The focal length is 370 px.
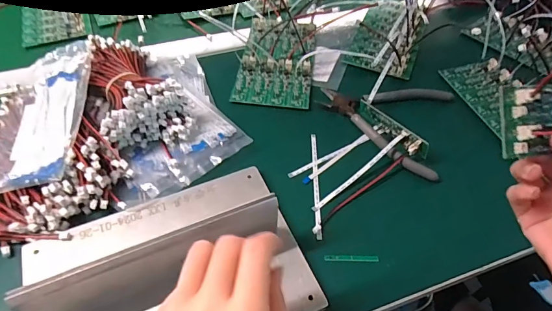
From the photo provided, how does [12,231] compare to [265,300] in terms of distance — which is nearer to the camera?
[265,300]

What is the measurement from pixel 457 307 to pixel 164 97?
90.5 cm

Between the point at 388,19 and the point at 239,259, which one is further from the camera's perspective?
the point at 388,19

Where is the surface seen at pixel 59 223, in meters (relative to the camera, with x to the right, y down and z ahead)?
(-0.182, 0.057, 0.312)

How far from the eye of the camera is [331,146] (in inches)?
15.04

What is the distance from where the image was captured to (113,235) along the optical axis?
0.304 m

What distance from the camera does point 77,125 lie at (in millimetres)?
337

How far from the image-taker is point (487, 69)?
1.485ft

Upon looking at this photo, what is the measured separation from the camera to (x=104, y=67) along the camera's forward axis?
0.383 m

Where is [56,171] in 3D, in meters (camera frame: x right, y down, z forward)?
(-0.182, 0.013, 0.308)

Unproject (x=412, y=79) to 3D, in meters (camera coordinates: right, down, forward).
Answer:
(0.170, -0.094, 0.463)

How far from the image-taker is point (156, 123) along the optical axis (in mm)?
348

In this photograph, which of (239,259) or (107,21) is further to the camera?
(107,21)

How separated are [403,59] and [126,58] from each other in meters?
0.324

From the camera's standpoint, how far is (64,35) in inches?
19.15

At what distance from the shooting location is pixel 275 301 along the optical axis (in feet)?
0.683

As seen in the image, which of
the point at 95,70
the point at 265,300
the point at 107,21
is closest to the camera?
the point at 265,300

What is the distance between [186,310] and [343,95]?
30.5 cm

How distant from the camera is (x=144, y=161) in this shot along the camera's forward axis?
0.350 metres

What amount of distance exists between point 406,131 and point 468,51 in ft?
0.767

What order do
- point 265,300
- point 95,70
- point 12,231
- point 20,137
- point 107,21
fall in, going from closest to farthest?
point 265,300 < point 12,231 < point 20,137 < point 95,70 < point 107,21

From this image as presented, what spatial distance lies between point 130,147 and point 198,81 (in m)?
0.118

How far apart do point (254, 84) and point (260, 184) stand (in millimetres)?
143
